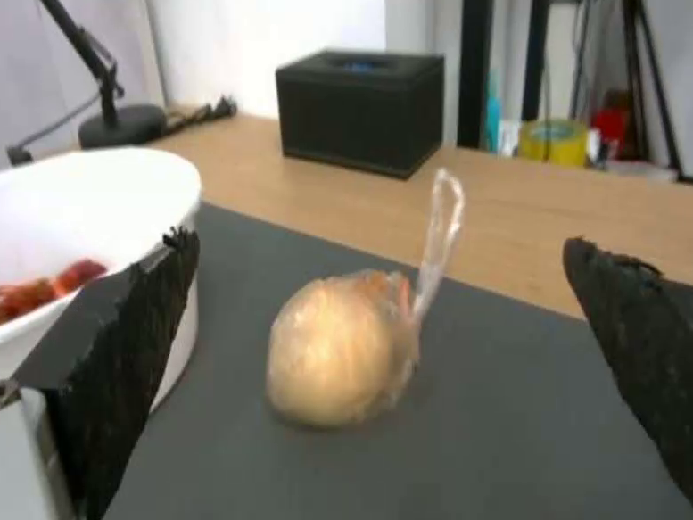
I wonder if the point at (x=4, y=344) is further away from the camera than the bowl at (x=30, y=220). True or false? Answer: False.
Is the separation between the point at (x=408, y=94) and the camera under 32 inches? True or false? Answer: True.
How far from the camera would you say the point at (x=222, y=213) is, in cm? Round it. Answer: The depth is 50 centimetres.
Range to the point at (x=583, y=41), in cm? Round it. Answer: It's 145 centimetres away.
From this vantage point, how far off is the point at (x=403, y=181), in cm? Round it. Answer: About 53 centimetres from the camera.
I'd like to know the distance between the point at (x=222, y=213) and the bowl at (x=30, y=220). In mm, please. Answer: Roughly 184 millimetres.
